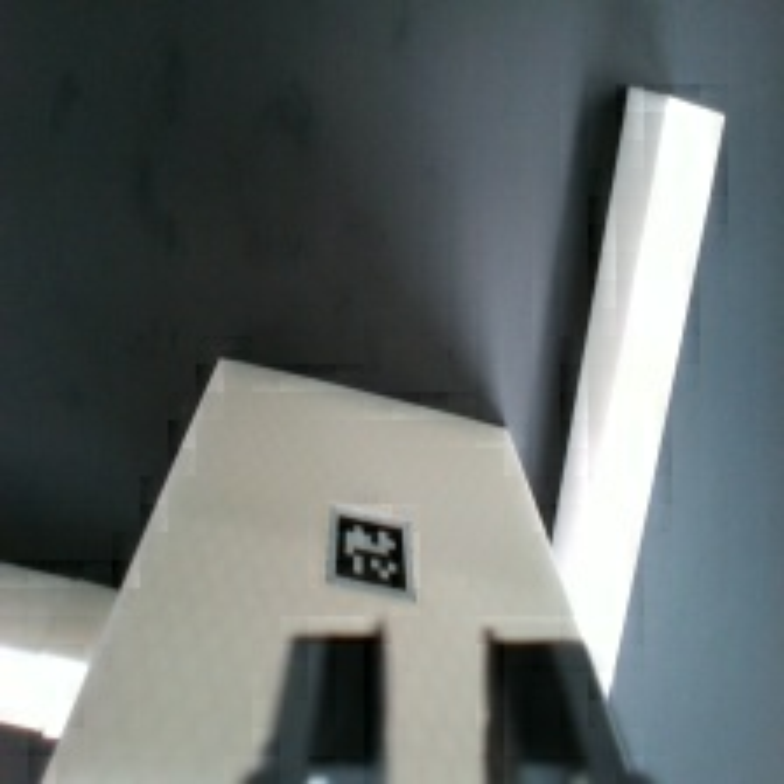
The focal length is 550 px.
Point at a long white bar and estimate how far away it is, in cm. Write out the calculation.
Position in the image: (638, 316)
Endpoints: (577, 384), (667, 399)
Size in the image = sqrt((667 - 577)^2 + (399 - 384)^2) = 91 px
Physical size ≈ 3.6 cm
Distance from the camera = focal length * physical size / size in the image = 550 * 3.6 / 91 = 21.8 cm
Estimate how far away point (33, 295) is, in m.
0.21
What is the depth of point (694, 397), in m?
0.24
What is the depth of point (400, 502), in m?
0.18
